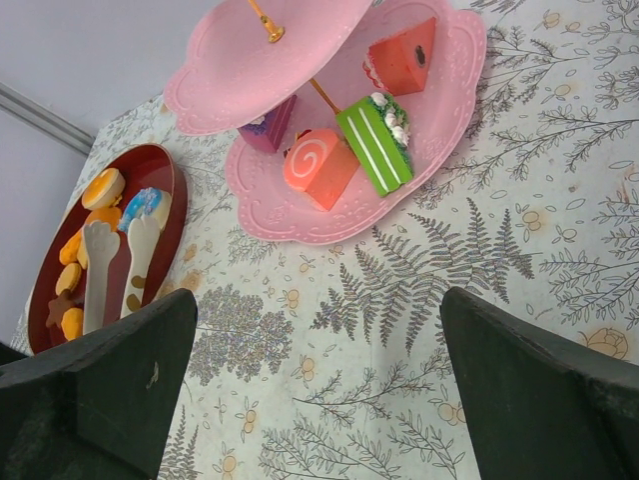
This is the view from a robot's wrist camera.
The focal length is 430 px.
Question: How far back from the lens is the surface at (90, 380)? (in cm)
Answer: About 8.2 cm.

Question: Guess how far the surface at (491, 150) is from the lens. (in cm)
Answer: About 29.5 cm.

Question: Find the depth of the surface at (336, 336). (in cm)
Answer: About 30.6 cm.

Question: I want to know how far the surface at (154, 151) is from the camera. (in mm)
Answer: About 581 mm.

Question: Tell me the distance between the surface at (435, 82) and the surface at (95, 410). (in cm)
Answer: About 33.6 cm.

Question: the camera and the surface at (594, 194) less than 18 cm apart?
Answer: No.

